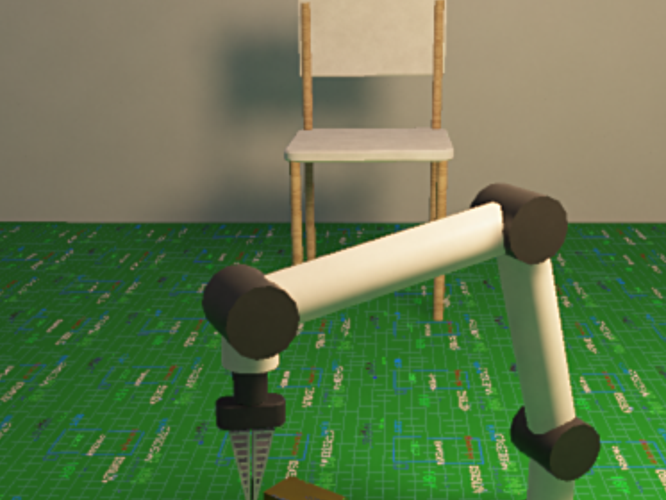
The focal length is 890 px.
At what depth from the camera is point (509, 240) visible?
1.189 metres

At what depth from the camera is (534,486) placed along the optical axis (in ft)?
4.528

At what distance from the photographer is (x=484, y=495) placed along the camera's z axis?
5.069 ft

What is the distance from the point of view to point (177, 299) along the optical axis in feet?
8.597

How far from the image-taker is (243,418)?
112.8 cm

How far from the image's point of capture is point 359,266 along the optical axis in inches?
44.54

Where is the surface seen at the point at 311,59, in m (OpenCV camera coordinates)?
(-0.063, -0.552, 2.641)

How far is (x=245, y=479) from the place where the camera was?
1164 millimetres

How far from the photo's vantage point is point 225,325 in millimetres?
1052

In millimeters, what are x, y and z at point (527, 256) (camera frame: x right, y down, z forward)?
(261, 9, 1207)

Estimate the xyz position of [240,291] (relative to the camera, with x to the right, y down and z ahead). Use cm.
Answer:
(-11.1, 5.0, 105.9)

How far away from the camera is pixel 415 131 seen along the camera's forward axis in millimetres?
2625
